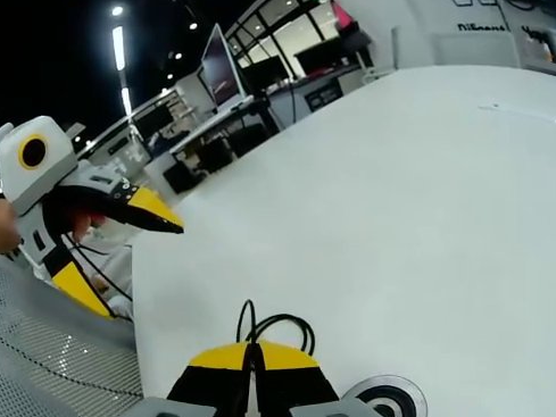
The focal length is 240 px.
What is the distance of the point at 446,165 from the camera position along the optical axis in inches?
8.04

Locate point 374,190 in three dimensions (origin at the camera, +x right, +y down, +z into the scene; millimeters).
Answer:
(96, -19, 226)

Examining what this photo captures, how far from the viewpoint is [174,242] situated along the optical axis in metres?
0.327

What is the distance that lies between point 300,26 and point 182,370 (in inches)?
156.20

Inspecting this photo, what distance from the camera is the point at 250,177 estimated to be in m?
0.403

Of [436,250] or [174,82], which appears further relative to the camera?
[174,82]

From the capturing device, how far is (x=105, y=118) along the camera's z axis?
3.477 metres

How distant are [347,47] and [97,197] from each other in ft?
8.321

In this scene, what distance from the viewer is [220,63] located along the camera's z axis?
60.2 centimetres

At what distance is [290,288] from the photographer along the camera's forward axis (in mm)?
171

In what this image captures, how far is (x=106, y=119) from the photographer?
352.6cm

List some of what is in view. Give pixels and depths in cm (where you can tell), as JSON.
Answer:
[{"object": "rings", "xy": [273, 330]}, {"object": "wheel", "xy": [386, 399], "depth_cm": 6.8}]

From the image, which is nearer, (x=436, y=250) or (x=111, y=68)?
(x=436, y=250)

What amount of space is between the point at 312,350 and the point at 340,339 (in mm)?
18

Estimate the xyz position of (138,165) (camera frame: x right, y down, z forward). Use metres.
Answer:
(-2.527, -0.828, 3.819)

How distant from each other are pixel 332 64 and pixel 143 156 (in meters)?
3.440

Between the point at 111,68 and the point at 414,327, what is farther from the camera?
the point at 111,68

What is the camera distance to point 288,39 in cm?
317.6
